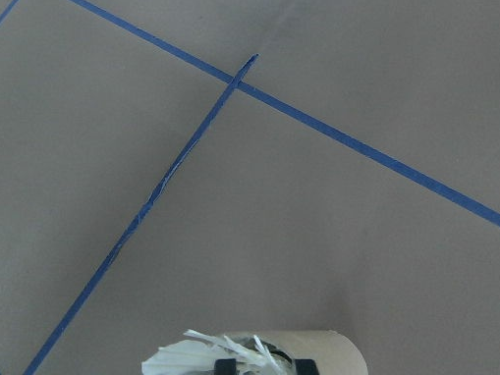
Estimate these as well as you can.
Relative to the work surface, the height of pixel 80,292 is 0 mm.
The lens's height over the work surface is 424 mm.
